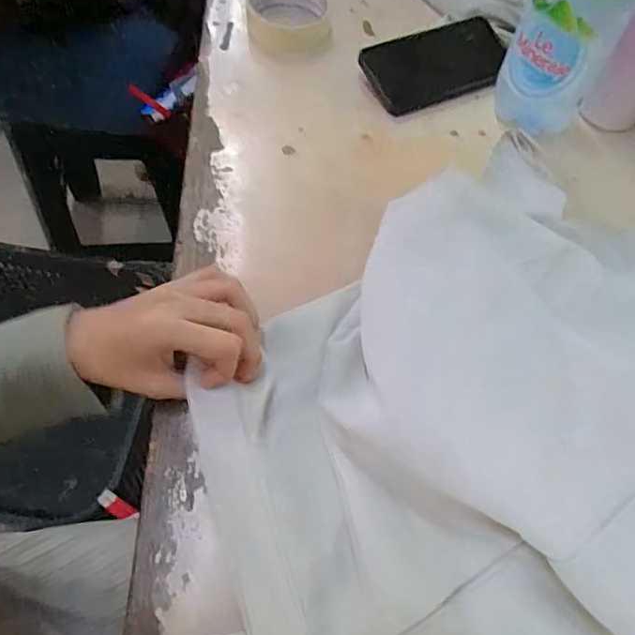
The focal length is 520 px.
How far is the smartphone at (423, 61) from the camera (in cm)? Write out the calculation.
Edges: (368, 87), (503, 45)
Physical size parallel to the image plane ≈ 14.5 cm
Size in the image = √((503 - 368)² + (87 - 45)²) = 141 px
Depth = focal length · physical size / size in the image = 520 · 14.5 / 141 = 53.5 cm
